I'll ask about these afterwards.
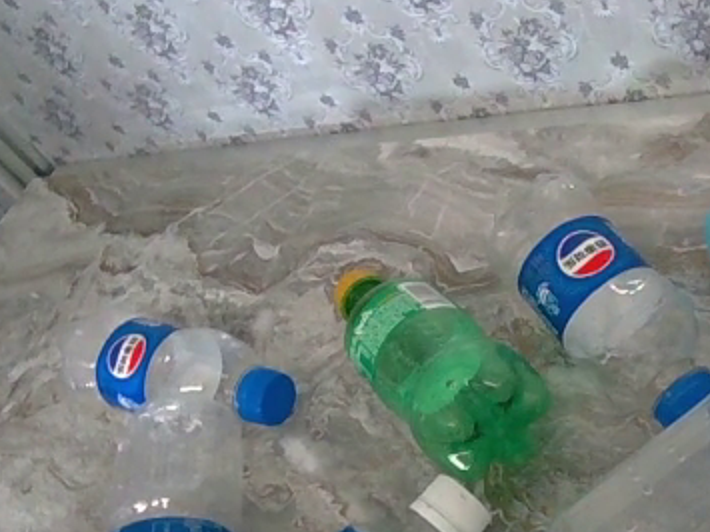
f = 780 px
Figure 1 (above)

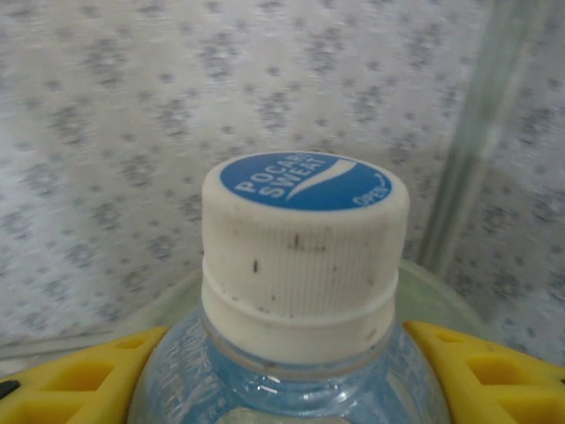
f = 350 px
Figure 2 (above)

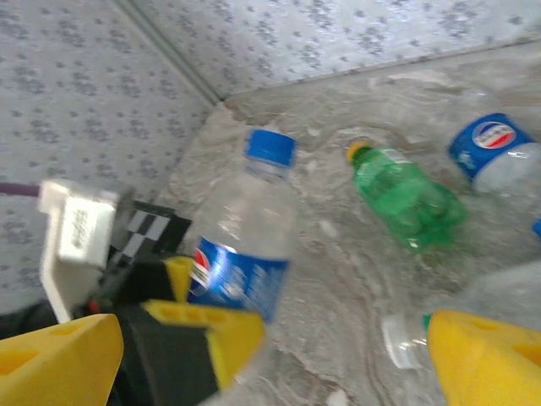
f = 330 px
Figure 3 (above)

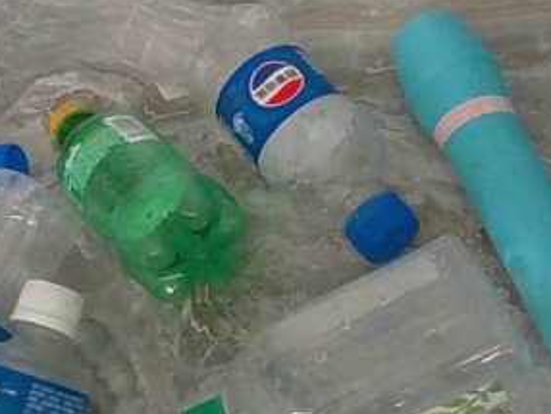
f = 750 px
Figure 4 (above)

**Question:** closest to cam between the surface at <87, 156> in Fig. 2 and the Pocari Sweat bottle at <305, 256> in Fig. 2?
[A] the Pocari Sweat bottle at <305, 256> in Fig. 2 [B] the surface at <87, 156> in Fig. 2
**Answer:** [A] the Pocari Sweat bottle at <305, 256> in Fig. 2

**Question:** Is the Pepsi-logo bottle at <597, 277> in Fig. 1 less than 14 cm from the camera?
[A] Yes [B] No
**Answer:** [B] No

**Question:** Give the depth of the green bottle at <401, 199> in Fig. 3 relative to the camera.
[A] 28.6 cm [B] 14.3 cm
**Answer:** [A] 28.6 cm

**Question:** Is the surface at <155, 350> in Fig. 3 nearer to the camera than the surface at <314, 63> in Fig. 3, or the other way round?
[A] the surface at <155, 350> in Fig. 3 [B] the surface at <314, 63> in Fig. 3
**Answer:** [A] the surface at <155, 350> in Fig. 3

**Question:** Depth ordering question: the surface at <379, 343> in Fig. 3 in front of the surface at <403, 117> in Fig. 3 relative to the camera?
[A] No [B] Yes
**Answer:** [B] Yes

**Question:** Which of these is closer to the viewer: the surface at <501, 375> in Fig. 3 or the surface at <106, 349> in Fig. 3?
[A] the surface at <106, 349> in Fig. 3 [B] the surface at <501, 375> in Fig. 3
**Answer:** [B] the surface at <501, 375> in Fig. 3

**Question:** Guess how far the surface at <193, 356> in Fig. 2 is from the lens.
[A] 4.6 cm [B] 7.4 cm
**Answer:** [B] 7.4 cm

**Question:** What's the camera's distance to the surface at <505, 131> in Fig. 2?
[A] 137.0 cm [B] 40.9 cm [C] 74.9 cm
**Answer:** [B] 40.9 cm

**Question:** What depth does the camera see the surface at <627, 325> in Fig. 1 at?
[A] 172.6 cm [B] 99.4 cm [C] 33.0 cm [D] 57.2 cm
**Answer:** [C] 33.0 cm

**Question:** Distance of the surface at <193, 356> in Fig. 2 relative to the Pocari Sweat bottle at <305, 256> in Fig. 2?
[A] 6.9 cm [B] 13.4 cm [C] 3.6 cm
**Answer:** [C] 3.6 cm

